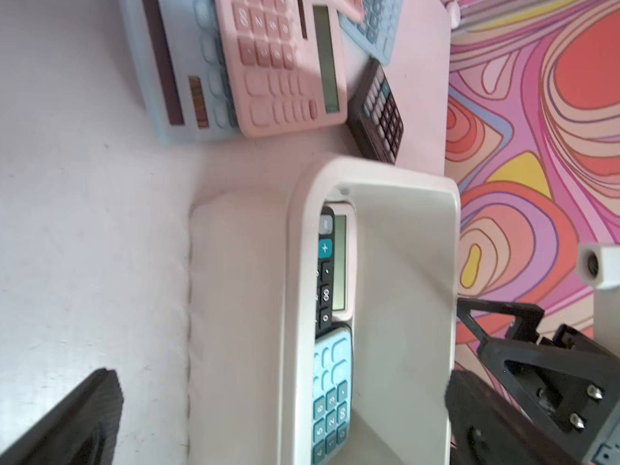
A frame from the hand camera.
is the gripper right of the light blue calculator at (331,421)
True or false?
False.
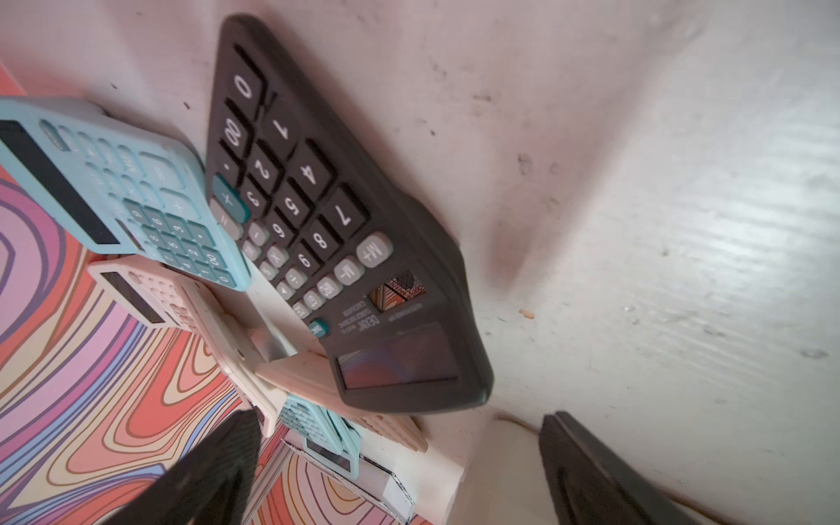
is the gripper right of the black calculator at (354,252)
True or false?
True.
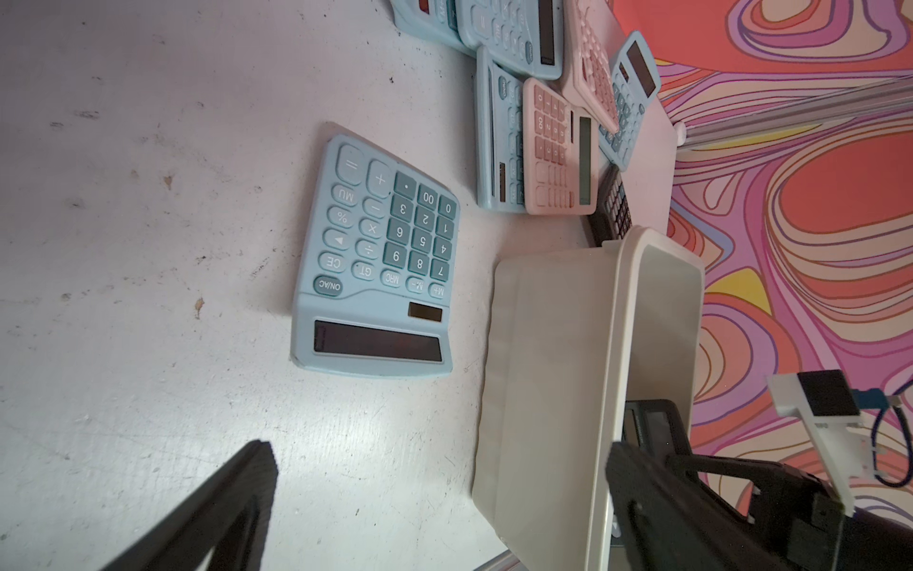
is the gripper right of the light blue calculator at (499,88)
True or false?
False.
